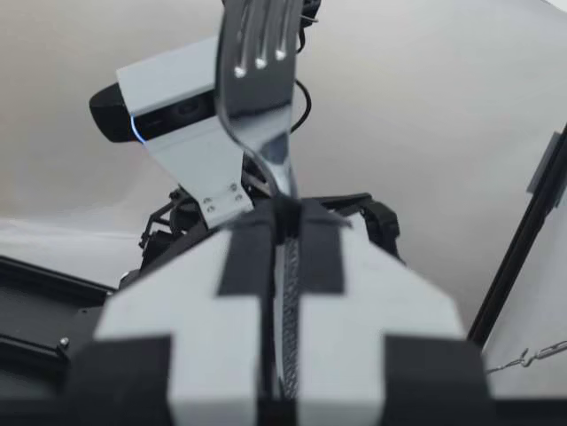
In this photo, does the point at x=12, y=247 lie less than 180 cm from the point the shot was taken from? Yes.
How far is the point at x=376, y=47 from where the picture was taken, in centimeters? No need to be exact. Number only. 71
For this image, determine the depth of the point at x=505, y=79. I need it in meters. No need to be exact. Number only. 0.73
